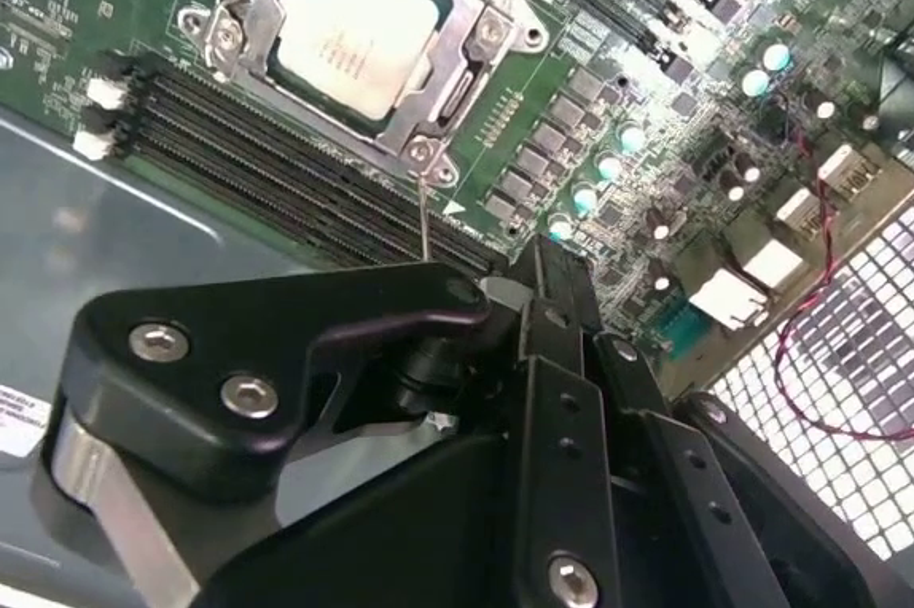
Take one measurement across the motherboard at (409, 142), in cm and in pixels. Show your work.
Real size ≈ 26.7 cm
Edges: (69, 142), (868, 142)
Size in pixels = 868 − 69 = 799 px
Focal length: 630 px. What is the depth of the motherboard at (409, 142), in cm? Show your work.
Depth = focal length × real size / size in pixels = 630 × 26.7 / 799 = 21.1 cm
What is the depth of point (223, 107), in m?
0.216
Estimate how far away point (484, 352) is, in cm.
11.2
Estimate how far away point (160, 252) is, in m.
0.216
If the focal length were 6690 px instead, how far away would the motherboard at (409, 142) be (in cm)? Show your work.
Depth = focal length × real size / size in pixels = 6690 × 26.7 / 799 = 223.6 cm
